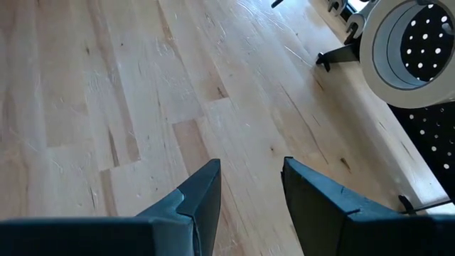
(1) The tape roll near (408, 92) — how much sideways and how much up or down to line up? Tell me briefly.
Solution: 159 millimeters to the right and 11 millimeters up.
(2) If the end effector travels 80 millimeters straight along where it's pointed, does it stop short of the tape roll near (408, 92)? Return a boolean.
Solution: true
